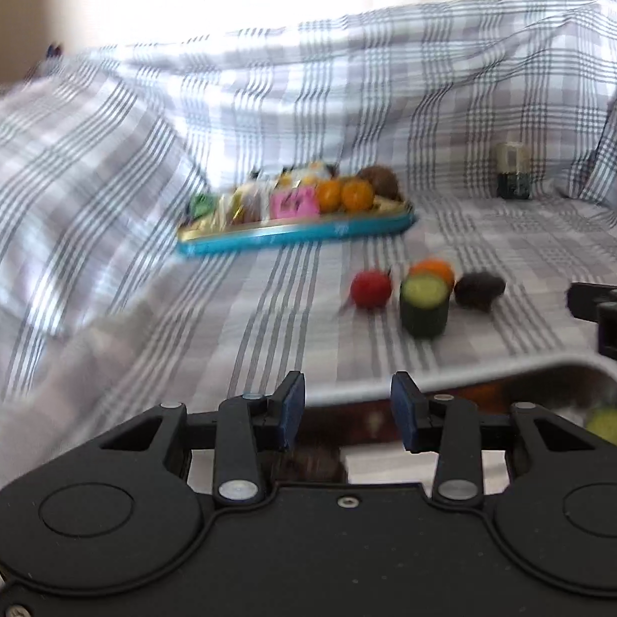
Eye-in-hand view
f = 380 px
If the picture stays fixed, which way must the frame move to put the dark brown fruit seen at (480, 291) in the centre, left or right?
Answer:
right
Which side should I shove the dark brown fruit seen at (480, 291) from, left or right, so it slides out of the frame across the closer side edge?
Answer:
left
